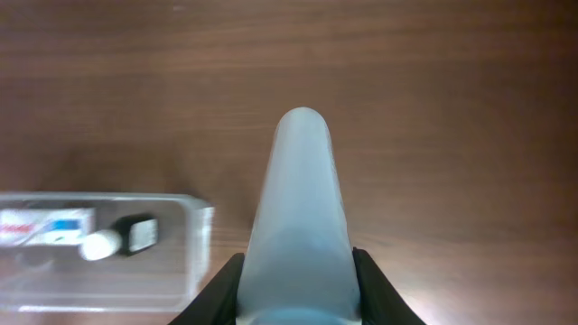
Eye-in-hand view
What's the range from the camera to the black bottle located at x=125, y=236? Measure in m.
about 0.353 m
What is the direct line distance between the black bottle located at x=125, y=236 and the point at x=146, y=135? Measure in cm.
about 16.1 cm
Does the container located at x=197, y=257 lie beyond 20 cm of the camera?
yes
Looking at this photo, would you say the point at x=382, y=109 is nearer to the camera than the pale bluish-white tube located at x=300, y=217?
no
